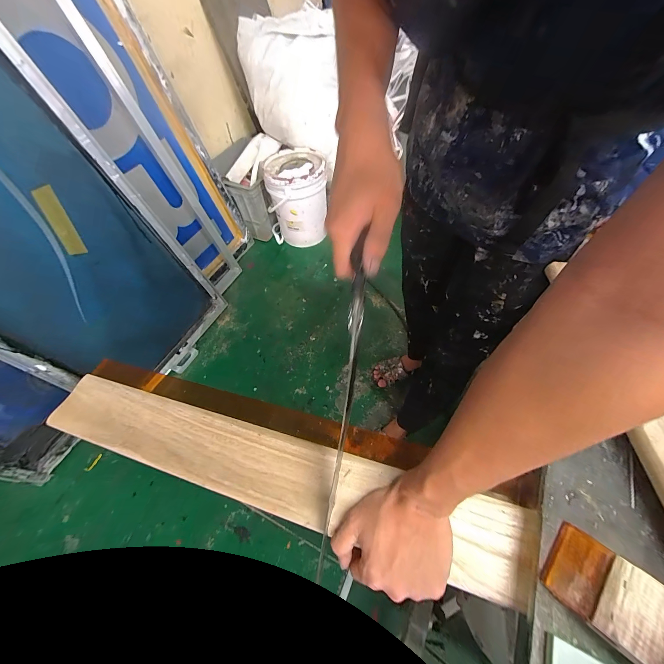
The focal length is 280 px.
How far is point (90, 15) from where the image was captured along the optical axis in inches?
32.50

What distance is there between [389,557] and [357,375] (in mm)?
877

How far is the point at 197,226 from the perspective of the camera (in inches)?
51.38

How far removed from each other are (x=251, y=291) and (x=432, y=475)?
4.310 ft

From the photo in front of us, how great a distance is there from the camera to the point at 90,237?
85.7 cm

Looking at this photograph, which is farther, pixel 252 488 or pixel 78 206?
pixel 78 206

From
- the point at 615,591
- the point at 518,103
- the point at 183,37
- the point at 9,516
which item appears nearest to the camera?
the point at 615,591

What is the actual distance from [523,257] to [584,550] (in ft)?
1.12

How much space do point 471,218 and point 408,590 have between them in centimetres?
42.4

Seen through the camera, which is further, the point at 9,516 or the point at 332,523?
the point at 9,516

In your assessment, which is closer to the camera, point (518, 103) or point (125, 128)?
point (518, 103)

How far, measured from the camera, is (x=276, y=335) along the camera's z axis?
125.9 cm

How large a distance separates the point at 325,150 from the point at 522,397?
1518 mm

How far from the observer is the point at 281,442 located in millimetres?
366

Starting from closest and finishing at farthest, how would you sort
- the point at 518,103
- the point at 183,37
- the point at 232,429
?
the point at 518,103
the point at 232,429
the point at 183,37

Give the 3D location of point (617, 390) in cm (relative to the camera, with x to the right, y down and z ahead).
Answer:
(12.7, 2.6, 12.4)

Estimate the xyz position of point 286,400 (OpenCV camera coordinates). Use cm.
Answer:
(-17.6, 26.7, 108.7)

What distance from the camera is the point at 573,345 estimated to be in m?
0.13

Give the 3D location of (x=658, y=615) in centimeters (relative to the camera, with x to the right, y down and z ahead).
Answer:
(23.9, 20.8, 20.5)

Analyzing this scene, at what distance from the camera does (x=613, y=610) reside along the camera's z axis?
21.2 centimetres

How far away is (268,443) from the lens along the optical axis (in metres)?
0.37

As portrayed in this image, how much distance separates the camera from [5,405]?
906 millimetres

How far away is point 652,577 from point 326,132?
1640 mm
